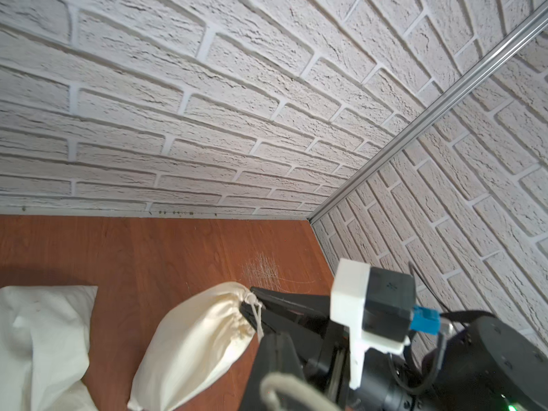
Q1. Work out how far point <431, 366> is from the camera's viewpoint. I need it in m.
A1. 0.174

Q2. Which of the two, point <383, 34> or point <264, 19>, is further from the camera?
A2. point <383, 34>

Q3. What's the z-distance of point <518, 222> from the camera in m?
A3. 0.496

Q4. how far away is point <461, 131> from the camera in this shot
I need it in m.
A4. 0.589

